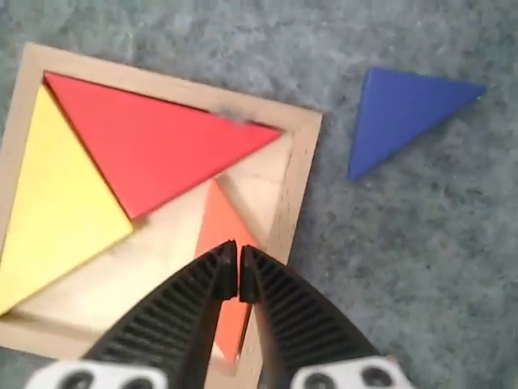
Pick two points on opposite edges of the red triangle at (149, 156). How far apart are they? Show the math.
Physical size ≈ 5.0 cm
Endpoints: (134, 218), (163, 101)
Apparent size = √((163 - 134)² + (218 - 101)²) = 121 px
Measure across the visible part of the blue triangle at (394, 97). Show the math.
Physical size ≈ 3.3 cm
Endpoints: (374, 67), (418, 134)
Apparent size = √((418 - 374)² + (134 - 67)²) = 80 px
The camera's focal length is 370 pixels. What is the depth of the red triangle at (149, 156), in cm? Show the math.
Depth = focal length × physical size / apparent size = 370 × 5.0 / 121 = 15.3 cm
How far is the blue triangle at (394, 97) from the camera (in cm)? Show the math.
Depth = focal length × physical size / apparent size = 370 × 3.3 / 80 = 15.3 cm
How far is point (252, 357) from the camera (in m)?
0.154
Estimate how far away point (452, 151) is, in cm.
15.7
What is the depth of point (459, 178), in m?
0.156
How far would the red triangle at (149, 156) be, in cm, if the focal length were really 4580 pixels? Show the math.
Depth = focal length × physical size / apparent size = 4580 × 5.0 / 121 = 189.3 cm
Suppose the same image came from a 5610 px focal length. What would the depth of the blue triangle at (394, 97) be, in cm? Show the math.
Depth = focal length × physical size / apparent size = 5610 × 3.3 / 80 = 231.4 cm
